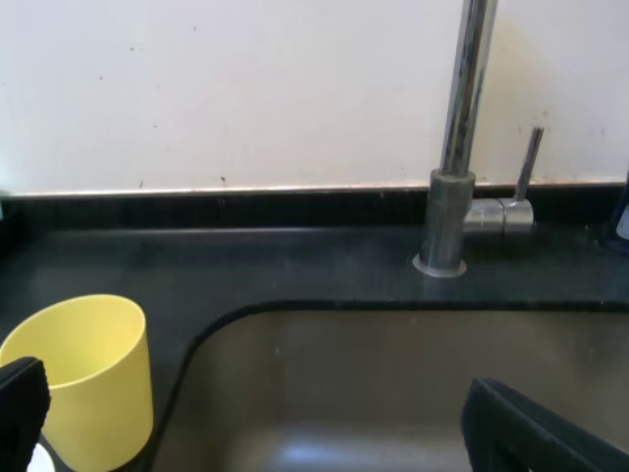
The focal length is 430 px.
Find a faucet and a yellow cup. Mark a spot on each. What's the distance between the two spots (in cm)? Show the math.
Faucet: pixel (459, 215), depth ≈ 37.5 cm
Yellow cup: pixel (83, 334), depth ≈ 27.1 cm
Offset in the image plane ≈ 29.9 cm
Depth offset = 37.5 − 27.1 = 10.4 cm
Total distance = √(offset in the image plane² + depth offset²) = √(29.9² + 10.4²) = 31.7 cm
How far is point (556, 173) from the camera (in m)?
0.469
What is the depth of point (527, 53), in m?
0.419
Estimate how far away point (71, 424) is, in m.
0.218
